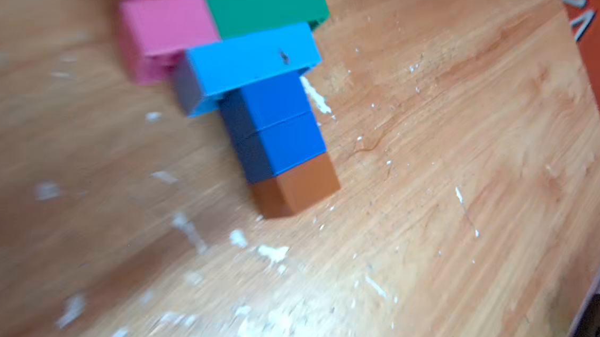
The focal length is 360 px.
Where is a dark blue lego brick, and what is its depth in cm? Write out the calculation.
Location: (288, 143)
Edge pixels: (241, 165), (319, 130)
Size in pixels = sqrt((319 - 241)**2 + (165 - 130)**2) = 85 px
Real size ~ 4.1 cm
Depth = focal length * real size / size in pixels = 360 * 4.1 / 85 = 17.4 cm
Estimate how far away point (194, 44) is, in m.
0.147
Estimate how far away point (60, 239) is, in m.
0.139
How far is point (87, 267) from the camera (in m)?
0.143
